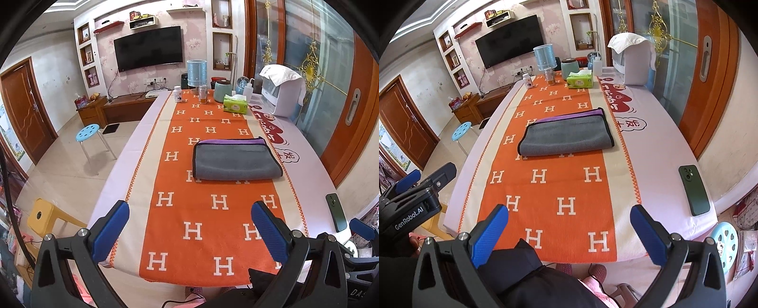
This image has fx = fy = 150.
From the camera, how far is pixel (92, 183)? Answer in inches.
54.6 in
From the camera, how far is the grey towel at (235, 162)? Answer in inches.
18.3 in
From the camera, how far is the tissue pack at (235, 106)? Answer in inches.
28.4 in
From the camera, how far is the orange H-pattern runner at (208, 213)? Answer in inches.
14.1 in
